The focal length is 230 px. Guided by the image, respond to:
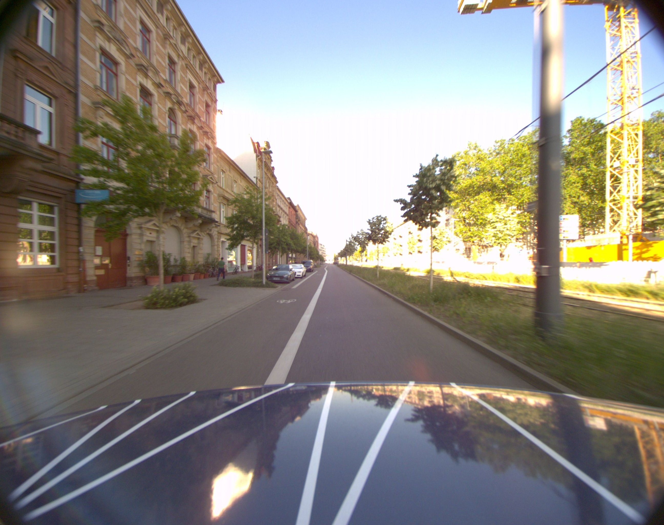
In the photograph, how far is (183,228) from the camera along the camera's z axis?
56.7 feet

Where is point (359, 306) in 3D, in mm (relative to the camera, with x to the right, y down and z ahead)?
(979, 1574, 8799)

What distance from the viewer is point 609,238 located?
2905 cm

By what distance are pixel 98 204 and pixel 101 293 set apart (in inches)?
206

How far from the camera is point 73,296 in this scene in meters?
9.88

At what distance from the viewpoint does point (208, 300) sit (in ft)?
32.2

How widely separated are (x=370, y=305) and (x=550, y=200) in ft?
20.6

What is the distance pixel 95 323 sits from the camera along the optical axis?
618 cm

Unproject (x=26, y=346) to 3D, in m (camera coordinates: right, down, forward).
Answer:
(-5.96, 1.58, 4.52)

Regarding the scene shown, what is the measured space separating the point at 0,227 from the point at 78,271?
9.05 feet

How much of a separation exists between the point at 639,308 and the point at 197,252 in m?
24.6

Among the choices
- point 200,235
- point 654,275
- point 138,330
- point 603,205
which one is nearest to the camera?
point 138,330

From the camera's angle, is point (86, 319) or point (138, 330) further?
point (86, 319)

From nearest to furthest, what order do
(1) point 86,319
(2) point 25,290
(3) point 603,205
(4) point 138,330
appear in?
(4) point 138,330 < (1) point 86,319 < (2) point 25,290 < (3) point 603,205

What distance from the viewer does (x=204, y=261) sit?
67.3 ft

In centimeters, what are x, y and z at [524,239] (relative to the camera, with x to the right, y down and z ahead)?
(3851, -508, 4697)

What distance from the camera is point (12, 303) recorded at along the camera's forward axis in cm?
802

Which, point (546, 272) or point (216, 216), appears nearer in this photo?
point (546, 272)

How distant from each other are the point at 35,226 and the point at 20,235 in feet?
1.74

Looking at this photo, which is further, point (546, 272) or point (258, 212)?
point (258, 212)

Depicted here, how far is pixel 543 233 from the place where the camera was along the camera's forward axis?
3694mm

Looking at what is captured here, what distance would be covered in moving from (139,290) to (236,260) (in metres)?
15.4

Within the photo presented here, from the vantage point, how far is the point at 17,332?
531 cm
